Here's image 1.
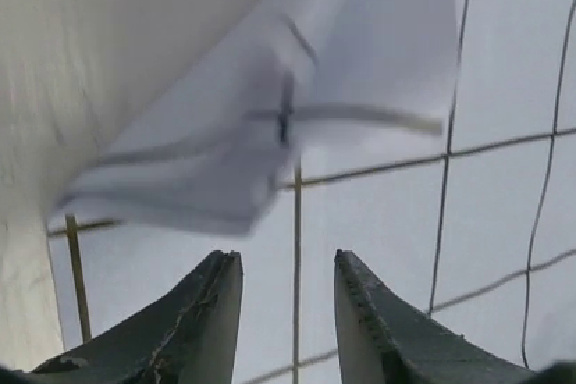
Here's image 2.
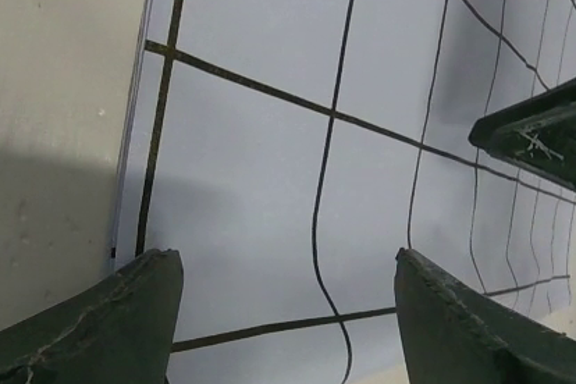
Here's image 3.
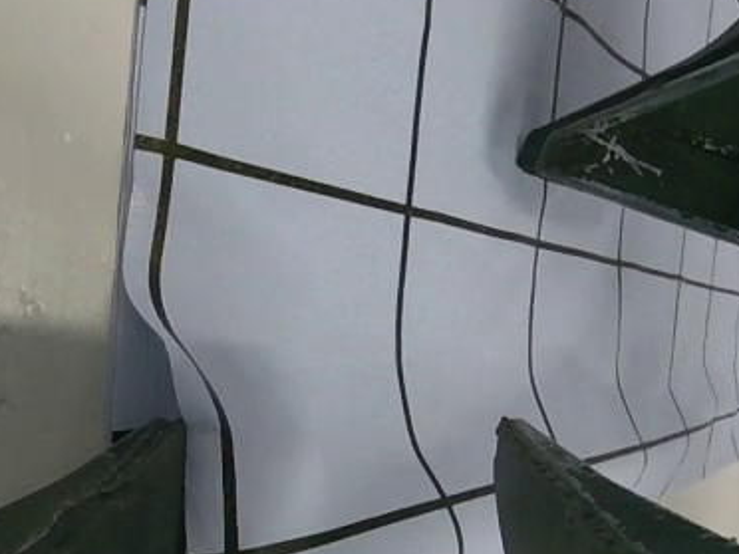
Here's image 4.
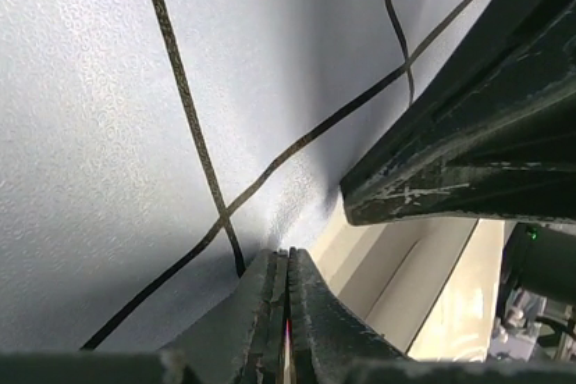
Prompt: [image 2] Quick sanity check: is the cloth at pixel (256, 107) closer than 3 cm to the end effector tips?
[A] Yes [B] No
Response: B

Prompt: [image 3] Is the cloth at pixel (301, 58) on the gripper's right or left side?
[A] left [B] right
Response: A

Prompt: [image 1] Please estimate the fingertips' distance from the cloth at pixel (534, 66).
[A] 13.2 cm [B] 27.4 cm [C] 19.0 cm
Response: C

